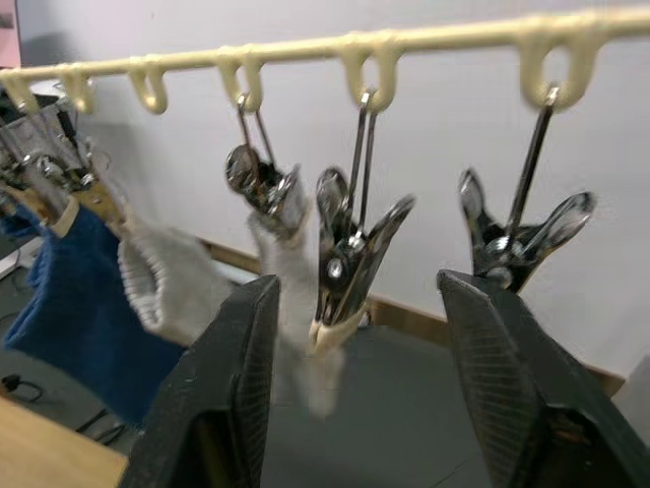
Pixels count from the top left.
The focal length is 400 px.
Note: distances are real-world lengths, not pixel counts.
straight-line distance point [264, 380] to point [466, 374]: 0.04 m
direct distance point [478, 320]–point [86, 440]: 0.33 m
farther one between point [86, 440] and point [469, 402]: Point [86, 440]
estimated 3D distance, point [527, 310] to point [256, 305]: 0.05 m
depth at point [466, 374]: 0.09 m
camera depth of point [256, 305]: 0.08 m
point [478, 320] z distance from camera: 0.08 m
